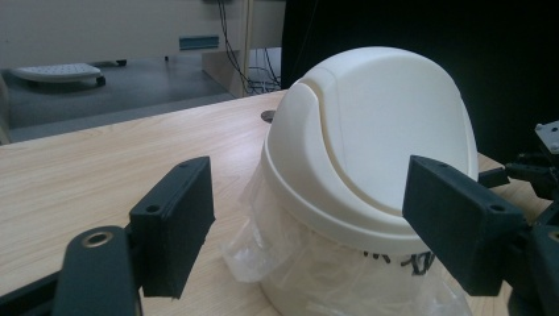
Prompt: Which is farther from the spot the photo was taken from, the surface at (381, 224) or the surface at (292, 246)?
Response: The surface at (292, 246).

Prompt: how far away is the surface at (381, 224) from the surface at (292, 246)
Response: 0.2 feet.

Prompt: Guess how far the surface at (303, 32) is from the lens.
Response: 4.8 feet.

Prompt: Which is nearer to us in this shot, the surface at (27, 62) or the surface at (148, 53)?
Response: The surface at (27, 62).

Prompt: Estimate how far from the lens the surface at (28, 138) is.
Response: 4.0 feet.

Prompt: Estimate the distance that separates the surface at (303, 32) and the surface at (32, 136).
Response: 4.4 feet.

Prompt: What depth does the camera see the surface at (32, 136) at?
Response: 4.1 feet.

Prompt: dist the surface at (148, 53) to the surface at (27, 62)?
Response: 1.5 feet.

